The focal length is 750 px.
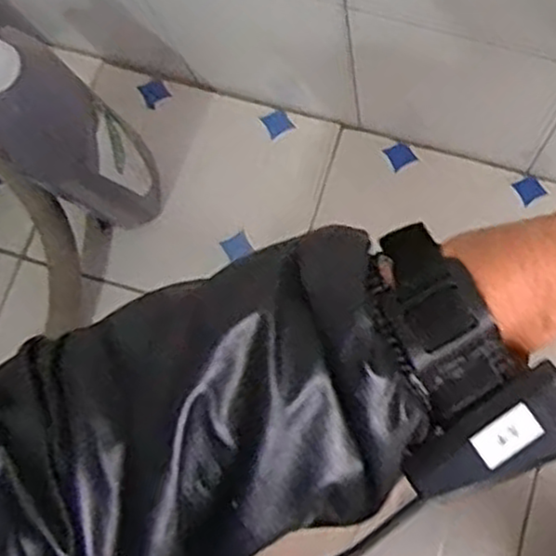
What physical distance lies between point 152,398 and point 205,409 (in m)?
0.020

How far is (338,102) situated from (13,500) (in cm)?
62.7

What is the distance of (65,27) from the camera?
0.881 m

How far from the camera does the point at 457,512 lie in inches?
31.24

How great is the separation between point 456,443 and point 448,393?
0.019 meters

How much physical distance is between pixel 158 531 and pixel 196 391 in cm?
4.9

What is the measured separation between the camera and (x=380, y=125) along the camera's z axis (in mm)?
839

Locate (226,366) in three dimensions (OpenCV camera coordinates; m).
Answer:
(-0.017, 0.030, 0.282)

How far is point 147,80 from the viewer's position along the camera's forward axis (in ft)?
3.053

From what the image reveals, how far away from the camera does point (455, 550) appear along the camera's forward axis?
791 millimetres

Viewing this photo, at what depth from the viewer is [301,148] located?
87.4 centimetres

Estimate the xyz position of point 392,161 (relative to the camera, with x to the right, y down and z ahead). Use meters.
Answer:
(0.135, -0.137, 0.853)

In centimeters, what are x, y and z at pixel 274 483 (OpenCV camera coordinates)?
(0.1, 7.2, 28.7)

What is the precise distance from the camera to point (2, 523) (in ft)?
0.905

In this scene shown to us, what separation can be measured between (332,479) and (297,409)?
0.099 feet

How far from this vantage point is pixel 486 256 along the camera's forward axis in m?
0.281

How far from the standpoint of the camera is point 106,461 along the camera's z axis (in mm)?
291
